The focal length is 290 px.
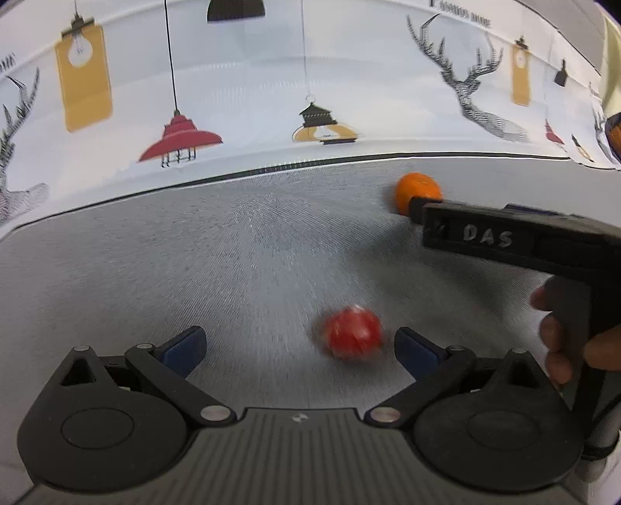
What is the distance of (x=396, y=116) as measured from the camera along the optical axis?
0.279 meters

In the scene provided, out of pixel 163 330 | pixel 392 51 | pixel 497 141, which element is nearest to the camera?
pixel 163 330

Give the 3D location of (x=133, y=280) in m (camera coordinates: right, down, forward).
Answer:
(-0.110, 0.014, 0.165)

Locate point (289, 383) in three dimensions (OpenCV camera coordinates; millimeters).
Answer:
(-7, 65, 141)

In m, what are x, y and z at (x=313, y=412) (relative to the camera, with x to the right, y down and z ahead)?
(0.003, 0.036, 0.061)

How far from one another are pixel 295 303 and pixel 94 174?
228 mm

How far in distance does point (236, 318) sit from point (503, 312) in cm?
17.9

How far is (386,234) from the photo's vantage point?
0.193m

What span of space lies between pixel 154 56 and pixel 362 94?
0.223 meters

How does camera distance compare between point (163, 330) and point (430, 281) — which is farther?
point (430, 281)

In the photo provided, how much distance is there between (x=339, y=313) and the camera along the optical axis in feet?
0.491

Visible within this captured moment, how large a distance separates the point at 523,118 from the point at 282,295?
1.614 ft

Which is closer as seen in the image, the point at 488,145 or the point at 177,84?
the point at 177,84

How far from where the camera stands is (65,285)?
0.512ft

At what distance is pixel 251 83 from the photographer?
0.814 feet

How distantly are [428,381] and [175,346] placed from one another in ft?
0.305

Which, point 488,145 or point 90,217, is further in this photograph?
point 488,145

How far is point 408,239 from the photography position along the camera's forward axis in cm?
19.1

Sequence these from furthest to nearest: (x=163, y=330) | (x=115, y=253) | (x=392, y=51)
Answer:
(x=392, y=51) > (x=115, y=253) > (x=163, y=330)

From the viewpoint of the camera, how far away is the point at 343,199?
20.8 cm

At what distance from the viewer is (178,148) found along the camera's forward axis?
232 mm

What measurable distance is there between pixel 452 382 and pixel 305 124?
0.253 m

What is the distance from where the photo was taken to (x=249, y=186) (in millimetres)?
212
